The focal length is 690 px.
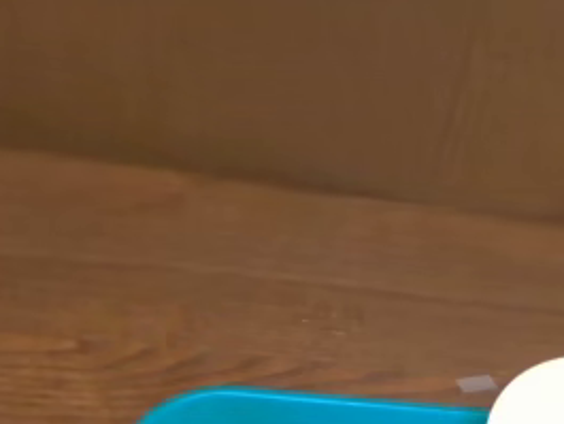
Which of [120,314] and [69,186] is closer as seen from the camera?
[120,314]

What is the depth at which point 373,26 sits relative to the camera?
56.5cm

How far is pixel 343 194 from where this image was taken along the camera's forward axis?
2.043ft

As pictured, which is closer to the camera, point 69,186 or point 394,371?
point 394,371

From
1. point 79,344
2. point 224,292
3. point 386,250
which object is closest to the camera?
point 79,344

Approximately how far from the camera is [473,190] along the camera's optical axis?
2.060 ft

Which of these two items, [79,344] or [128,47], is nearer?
[79,344]

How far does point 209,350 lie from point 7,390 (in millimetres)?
105

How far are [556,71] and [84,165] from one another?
0.41 metres

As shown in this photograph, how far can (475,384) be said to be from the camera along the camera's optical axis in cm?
39.5

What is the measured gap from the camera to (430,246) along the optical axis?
55.3 centimetres

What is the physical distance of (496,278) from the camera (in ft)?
1.70

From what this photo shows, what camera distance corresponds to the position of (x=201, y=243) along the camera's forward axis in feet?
1.68

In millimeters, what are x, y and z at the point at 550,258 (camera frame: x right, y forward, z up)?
(226, 560, -39)

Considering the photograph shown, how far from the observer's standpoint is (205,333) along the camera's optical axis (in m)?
0.41

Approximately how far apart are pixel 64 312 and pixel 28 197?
15.5 cm

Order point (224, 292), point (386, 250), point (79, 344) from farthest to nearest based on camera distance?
point (386, 250) > point (224, 292) > point (79, 344)

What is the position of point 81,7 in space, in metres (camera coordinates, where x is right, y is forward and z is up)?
(-0.151, 0.571, 0.155)

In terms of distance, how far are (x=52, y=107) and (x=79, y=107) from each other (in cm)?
2.2

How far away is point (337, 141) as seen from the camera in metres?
0.61

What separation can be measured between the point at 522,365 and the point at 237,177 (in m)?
0.31

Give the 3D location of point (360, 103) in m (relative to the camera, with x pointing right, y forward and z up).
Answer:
(0.068, 0.594, 0.091)

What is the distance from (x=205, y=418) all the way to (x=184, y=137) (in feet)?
1.07
